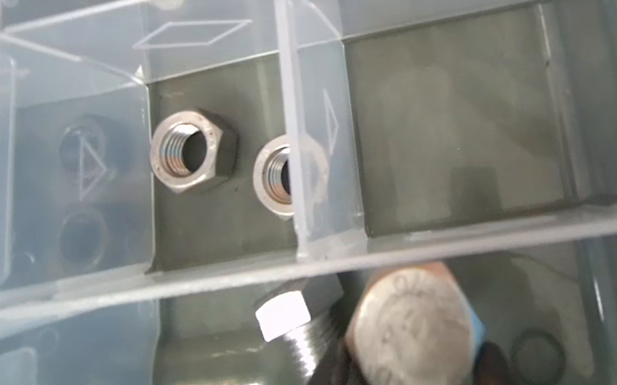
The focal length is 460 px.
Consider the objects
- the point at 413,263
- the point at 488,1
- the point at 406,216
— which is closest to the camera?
the point at 413,263

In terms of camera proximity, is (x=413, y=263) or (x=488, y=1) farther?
(x=488, y=1)

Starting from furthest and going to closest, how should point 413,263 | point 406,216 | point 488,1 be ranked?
point 406,216 > point 488,1 > point 413,263

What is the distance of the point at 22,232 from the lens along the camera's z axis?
5.10 inches

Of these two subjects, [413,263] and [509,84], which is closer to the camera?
[413,263]

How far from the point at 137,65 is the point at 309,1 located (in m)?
0.069

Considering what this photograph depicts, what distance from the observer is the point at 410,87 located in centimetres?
14.5

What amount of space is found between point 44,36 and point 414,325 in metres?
0.112

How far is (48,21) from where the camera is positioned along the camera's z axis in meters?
0.121

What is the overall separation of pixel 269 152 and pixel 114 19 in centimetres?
5.3

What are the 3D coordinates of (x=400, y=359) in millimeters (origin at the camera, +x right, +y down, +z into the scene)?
(19, 30, 95)

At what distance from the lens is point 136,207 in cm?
16.6

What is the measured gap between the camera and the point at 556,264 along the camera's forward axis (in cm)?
12.9

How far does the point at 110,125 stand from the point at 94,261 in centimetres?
3.8

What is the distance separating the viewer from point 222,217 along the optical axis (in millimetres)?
168

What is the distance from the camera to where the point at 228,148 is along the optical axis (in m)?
0.160

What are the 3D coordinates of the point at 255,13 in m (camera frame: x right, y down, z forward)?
(-0.014, -0.046, 0.123)

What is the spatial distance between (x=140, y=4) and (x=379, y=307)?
0.086m

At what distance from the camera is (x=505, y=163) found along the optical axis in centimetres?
13.5

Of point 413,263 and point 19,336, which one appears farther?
point 19,336

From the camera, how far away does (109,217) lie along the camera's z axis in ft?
0.509

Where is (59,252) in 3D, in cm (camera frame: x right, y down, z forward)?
(-6.1, 1.2, 13.8)

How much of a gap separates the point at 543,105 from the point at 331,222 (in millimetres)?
75
